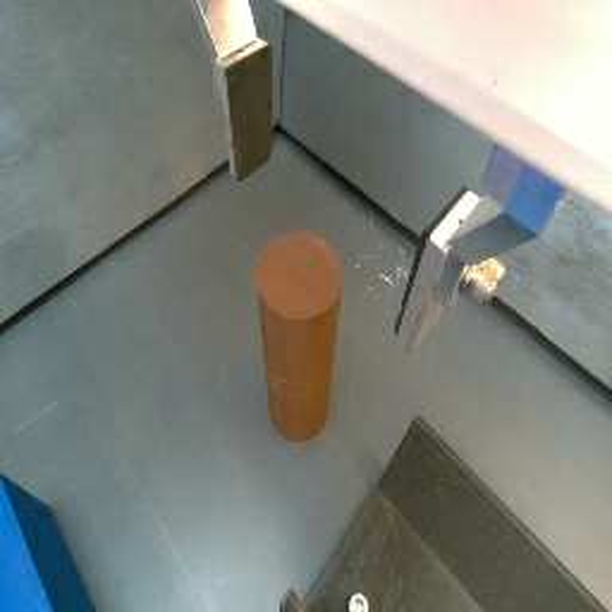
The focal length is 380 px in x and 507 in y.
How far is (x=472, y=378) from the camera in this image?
262 millimetres

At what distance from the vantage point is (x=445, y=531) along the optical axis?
20.0 centimetres

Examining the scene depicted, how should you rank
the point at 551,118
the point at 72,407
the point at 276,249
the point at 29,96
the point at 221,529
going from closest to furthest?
1. the point at 551,118
2. the point at 276,249
3. the point at 221,529
4. the point at 72,407
5. the point at 29,96

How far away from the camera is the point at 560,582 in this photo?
0.173 meters

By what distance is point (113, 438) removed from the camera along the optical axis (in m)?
0.241

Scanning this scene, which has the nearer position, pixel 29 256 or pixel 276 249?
pixel 276 249

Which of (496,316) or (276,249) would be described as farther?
(496,316)

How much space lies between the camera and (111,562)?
0.207 meters

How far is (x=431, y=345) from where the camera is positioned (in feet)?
0.900

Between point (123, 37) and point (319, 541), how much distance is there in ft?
1.072

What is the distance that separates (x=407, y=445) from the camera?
0.689ft

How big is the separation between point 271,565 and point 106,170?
259mm

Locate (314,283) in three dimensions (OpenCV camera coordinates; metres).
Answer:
(0.007, -0.009, 0.170)

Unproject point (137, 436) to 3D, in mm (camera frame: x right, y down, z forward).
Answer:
(-105, 62, 242)

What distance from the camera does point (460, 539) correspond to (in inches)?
7.72

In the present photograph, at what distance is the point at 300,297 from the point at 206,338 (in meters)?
0.132

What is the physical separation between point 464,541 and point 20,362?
0.303m

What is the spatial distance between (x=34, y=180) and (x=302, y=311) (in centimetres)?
24.4

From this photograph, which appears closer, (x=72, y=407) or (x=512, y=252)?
(x=72, y=407)

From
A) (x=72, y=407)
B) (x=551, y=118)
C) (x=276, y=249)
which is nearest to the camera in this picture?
(x=551, y=118)

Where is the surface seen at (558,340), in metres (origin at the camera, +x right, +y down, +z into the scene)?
(0.183, 0.017, 0.261)

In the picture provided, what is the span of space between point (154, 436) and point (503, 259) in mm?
266

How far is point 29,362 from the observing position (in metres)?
0.266
